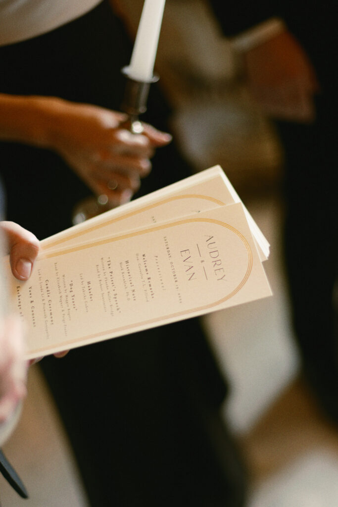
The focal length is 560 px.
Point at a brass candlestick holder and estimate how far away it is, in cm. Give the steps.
Position in the image: (134, 126)
Endpoints: (81, 222), (154, 76)
Span in pixels = √((154 − 81)² + (222 − 76)²) = 163 px
Physical span ≈ 16.5 cm
Depth = focal length × physical span ÷ span in pixels = 560 × 16.5 ÷ 163 = 56.7 cm
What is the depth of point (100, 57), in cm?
66.1
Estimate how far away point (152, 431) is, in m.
0.684
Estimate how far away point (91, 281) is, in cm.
44.5
